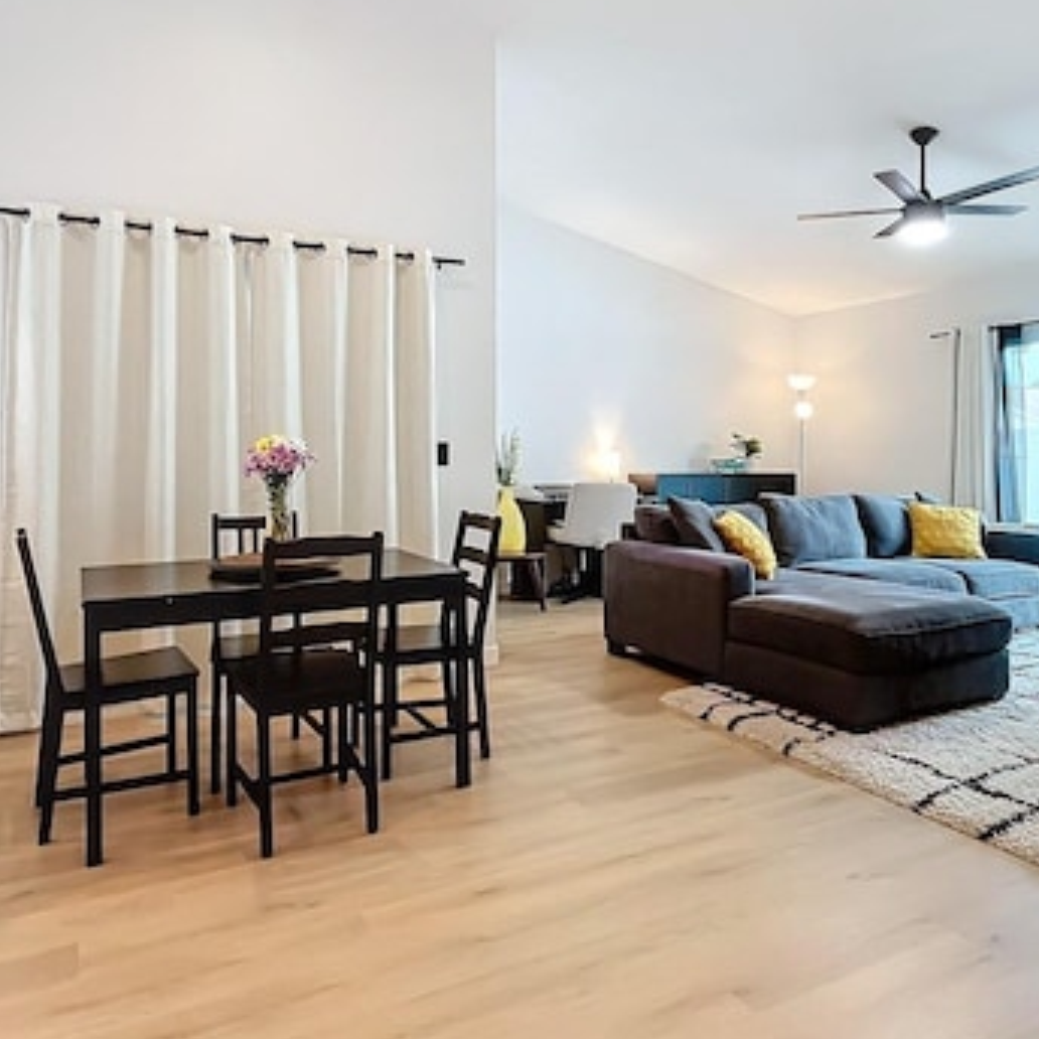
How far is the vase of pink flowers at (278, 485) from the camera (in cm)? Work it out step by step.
Endpoints: (284, 435), (268, 537)
Actual size ≈ 37.0 cm
Size in pixels = √((284 − 268)² + (537 − 435)²) = 103 px
Focal length ≈ 860 px
Distance = focal length × actual size / size in pixels = 860 × 37.0 / 103 = 308.9 cm
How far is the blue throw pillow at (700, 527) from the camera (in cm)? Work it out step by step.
Endpoints: (668, 498), (725, 549)
Actual size ≈ 42.0 cm
Size in pixels = √((725 − 668)² + (549 − 498)²) = 76 px
Distance = focal length × actual size / size in pixels = 860 × 42.0 / 76 = 475.3 cm
